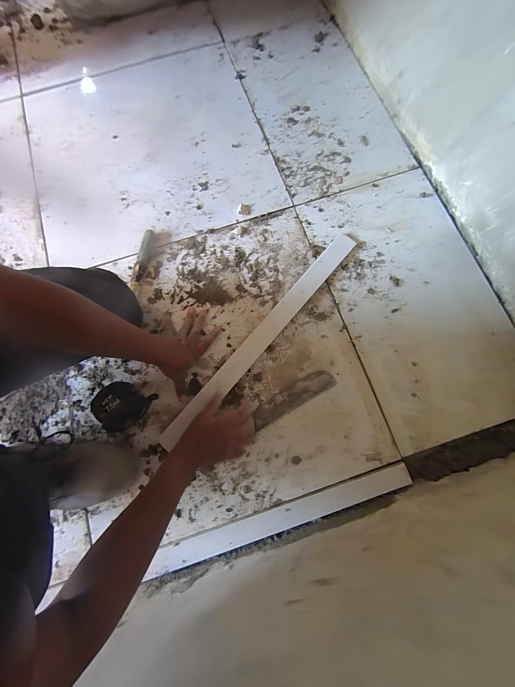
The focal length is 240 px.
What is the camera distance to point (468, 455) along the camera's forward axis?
1.499 ft

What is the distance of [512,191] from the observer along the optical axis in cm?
43.9

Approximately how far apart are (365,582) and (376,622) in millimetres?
50

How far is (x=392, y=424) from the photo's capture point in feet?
1.560

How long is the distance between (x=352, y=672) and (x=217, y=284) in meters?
0.568

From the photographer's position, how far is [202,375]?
19.72 inches

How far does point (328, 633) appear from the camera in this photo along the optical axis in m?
0.236

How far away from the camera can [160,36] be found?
2.413ft

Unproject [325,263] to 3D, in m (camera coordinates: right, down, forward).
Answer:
(0.156, -0.181, 0.536)

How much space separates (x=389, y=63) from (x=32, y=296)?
93.7cm

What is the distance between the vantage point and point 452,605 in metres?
0.225

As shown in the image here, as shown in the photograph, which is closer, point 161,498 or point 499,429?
point 161,498

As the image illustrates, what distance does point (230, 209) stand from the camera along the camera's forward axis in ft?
1.933

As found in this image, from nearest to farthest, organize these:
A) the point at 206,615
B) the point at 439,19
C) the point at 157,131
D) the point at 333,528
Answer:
the point at 206,615
the point at 333,528
the point at 439,19
the point at 157,131

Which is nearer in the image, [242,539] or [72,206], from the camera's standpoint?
[242,539]

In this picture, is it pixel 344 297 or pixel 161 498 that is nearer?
pixel 161 498

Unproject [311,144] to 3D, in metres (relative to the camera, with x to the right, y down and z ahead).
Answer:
(0.145, -0.534, 0.631)

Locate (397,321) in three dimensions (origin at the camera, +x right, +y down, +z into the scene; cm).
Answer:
(30.9, -4.8, 51.8)

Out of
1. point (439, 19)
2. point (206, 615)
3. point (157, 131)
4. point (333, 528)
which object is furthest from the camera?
point (157, 131)

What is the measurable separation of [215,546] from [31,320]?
1.531 ft

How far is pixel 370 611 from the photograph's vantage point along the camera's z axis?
0.245 m

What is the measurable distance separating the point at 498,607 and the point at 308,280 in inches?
19.68

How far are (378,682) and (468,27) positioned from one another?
3.004 feet
